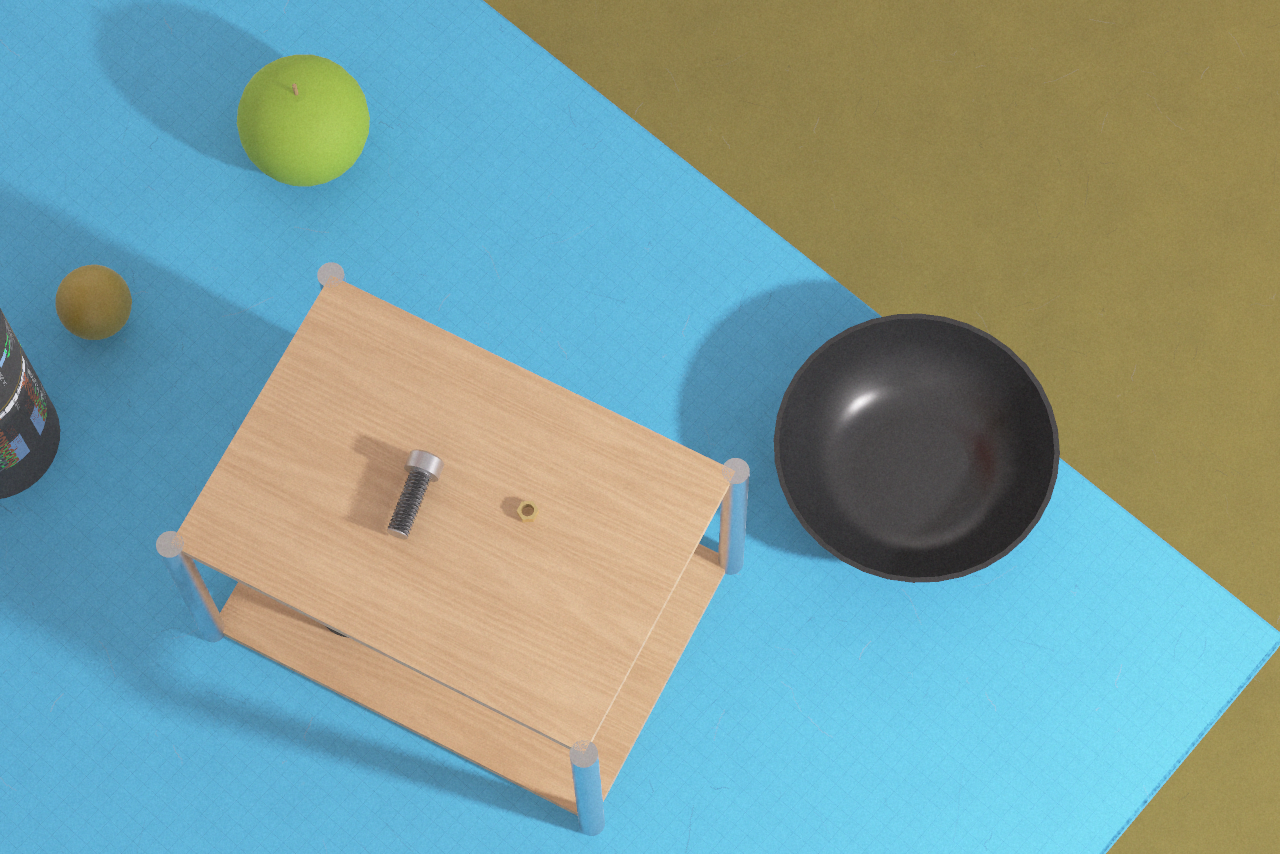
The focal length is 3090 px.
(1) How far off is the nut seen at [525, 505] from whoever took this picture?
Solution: Its depth is about 5.1 ft.
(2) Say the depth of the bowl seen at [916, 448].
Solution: Close to 5.7 ft.
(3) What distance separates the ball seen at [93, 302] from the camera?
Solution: 5.7 ft, roughly.
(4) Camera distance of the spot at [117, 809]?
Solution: Roughly 5.5 ft.
